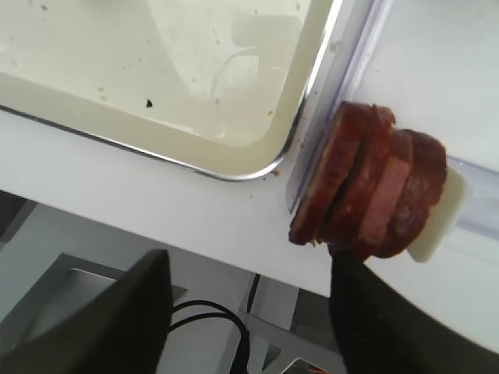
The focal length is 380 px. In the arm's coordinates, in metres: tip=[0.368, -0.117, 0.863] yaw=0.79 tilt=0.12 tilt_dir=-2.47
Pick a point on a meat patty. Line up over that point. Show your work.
Meat patty: at (335, 163)
Going straight down, the gripper lands at: (271, 171)
Gap right in the image ≈ 0.026 m
Gap up in the image ≈ 0.030 m
Image right, in the arm's axes = (cos(yaw), sin(yaw)) = (cos(0.79), sin(0.79)) = (0.704, 0.710)
Image up, in the arm's axes = (-sin(yaw), cos(yaw)) = (-0.710, 0.704)
Move = gap right × image right + gap up × image up = 0.026 × (0.704, 0.710) + 0.030 × (-0.710, 0.704) = (-0.003, 0.040) m
Goal = tip + move = (0.368, -0.117) + (-0.003, 0.040) = (0.365, -0.077) m
Distance to move = √((-0.003)² + 0.040²) = 0.040 m
Lined up before the move (within 0.02 m)? 0.040 ≥ 0.02, so no
